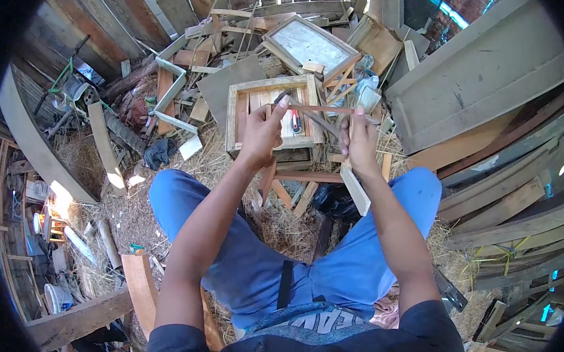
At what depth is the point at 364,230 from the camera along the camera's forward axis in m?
0.439

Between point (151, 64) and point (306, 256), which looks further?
point (151, 64)

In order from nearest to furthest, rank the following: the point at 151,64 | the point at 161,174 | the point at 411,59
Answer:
the point at 161,174
the point at 411,59
the point at 151,64

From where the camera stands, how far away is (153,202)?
1.193ft

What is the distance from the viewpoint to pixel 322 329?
27.2 centimetres

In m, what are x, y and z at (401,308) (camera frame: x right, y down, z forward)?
(0.208, 0.234, 0.244)

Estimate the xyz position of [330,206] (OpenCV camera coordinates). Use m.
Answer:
(0.178, 0.112, 0.710)

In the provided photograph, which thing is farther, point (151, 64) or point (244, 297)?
point (151, 64)

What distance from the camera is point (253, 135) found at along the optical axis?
1.118 feet

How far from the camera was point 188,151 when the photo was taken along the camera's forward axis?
0.905 meters

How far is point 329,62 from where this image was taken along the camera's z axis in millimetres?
632

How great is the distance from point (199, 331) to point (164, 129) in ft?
3.231

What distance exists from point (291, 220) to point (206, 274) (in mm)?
441

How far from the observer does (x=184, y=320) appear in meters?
0.210

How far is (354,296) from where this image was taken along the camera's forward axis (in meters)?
0.382

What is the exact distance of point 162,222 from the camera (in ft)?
1.191

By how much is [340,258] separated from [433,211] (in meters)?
0.253

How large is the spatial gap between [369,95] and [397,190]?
597mm

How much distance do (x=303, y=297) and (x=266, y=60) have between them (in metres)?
1.069

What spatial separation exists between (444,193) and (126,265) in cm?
121.9

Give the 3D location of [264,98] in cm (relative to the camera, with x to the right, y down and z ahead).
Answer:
(-6.2, -26.4, 64.2)

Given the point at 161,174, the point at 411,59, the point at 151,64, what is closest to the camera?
the point at 161,174
